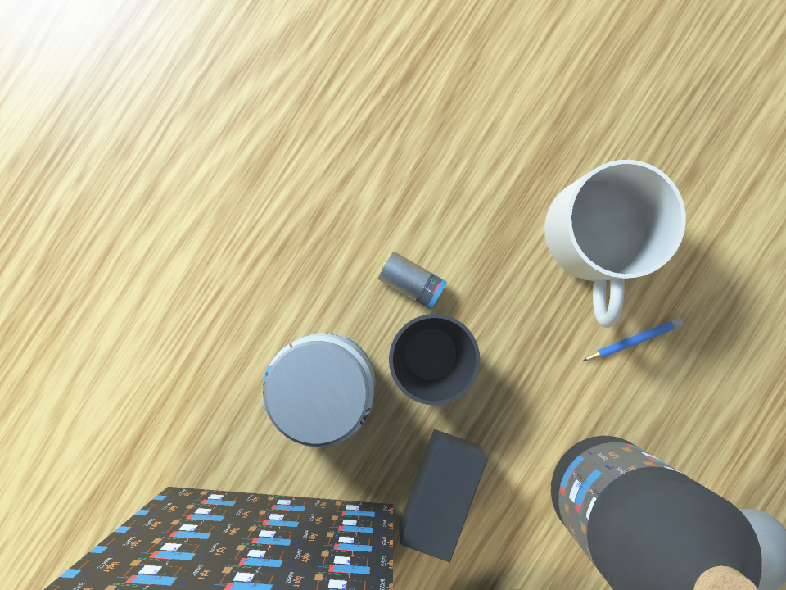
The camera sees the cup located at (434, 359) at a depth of 82.4 centimetres.
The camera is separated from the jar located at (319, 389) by 72.7 centimetres.
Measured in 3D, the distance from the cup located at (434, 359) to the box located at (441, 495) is 11.7 centimetres.
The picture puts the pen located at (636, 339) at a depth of 82.1 centimetres.
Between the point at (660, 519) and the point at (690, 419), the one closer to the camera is the point at (660, 519).
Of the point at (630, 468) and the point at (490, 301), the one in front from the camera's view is the point at (630, 468).
